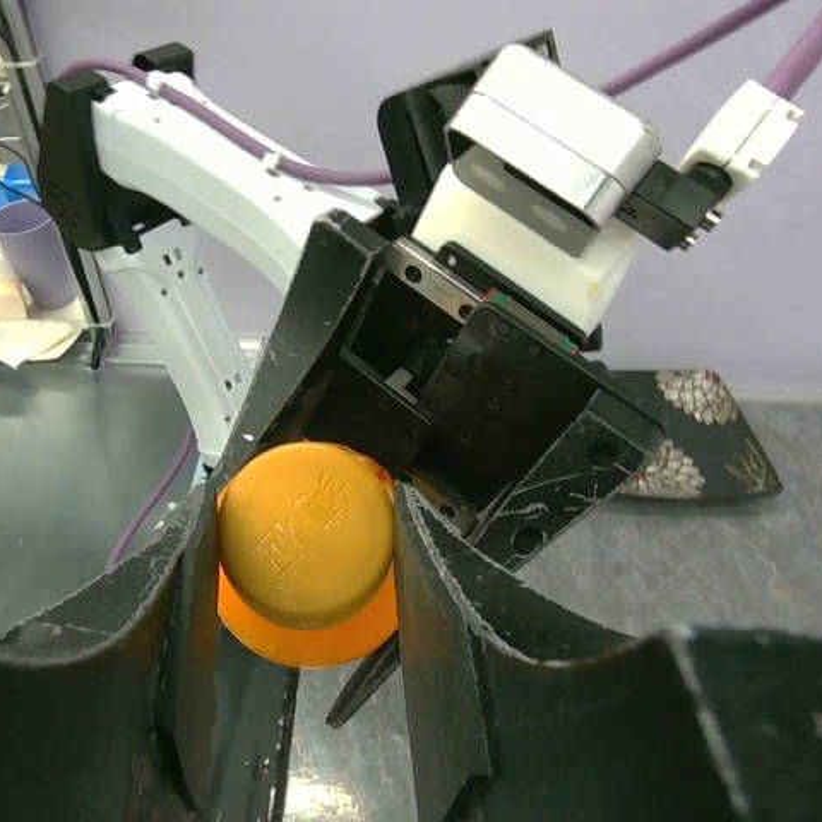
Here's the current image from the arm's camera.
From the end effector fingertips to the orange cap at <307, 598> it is 0.02 m.
